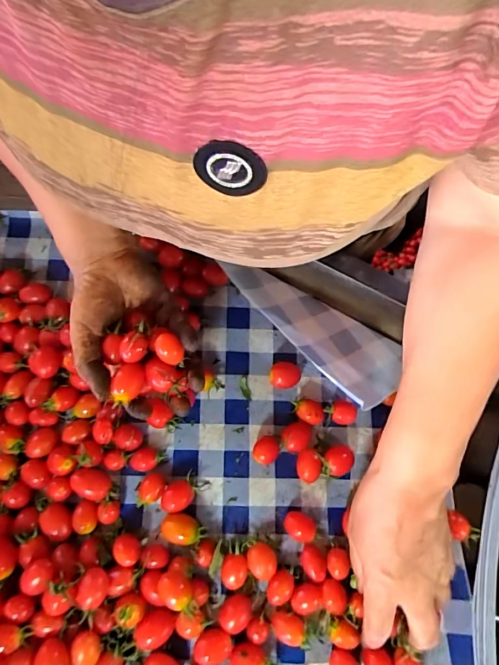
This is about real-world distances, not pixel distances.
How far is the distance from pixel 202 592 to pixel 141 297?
0.255 metres

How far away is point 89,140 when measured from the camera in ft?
0.735

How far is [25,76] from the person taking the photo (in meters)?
0.207

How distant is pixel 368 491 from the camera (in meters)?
0.313

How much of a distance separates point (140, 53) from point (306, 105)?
8.2 centimetres

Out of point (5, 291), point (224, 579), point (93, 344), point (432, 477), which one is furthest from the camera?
point (5, 291)

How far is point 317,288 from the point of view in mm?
407

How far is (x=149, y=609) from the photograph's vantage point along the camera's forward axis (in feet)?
1.166

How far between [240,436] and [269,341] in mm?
101

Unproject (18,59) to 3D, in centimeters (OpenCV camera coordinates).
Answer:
(-11.1, -13.1, 20.1)

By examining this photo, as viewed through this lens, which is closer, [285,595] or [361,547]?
[361,547]

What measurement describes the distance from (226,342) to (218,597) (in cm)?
23.3

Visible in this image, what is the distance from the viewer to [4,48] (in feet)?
0.655

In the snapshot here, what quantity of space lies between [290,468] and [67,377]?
0.763ft

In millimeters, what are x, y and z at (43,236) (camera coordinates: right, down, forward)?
(-224, -105, 457)

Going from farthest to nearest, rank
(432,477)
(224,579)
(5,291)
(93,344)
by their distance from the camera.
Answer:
(5,291), (224,579), (93,344), (432,477)

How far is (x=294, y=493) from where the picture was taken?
15.50 inches

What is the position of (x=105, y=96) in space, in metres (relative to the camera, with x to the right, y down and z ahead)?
(-0.070, -0.115, 0.204)

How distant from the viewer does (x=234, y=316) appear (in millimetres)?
445

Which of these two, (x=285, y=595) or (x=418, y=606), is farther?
(x=285, y=595)

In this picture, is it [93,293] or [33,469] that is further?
[33,469]

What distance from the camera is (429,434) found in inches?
11.64

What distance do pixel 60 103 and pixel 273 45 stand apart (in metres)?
0.117
